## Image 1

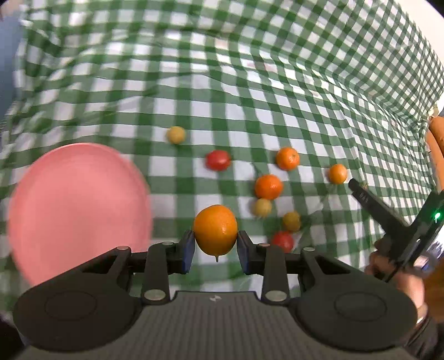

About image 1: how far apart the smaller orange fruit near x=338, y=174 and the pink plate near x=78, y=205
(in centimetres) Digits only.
42.7
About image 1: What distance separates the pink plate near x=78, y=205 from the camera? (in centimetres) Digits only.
21.9
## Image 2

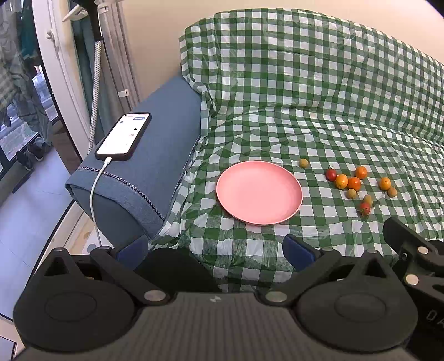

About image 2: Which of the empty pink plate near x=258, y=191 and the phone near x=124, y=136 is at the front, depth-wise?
phone
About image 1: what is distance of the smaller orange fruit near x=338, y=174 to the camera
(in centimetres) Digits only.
34.2
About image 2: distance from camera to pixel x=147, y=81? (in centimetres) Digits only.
102.4
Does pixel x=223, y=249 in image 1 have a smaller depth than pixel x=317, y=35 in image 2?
Yep
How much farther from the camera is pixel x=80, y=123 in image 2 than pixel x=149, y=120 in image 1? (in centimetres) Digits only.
63.6
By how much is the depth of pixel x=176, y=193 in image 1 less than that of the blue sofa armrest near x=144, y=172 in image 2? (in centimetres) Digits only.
8.6
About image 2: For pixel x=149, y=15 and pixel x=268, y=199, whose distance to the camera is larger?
pixel x=149, y=15
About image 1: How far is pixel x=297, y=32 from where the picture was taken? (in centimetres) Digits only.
42.0
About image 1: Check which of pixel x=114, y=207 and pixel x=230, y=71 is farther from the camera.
pixel x=230, y=71
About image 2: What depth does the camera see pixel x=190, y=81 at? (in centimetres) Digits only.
63.5
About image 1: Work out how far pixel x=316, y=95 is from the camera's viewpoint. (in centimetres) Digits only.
46.0
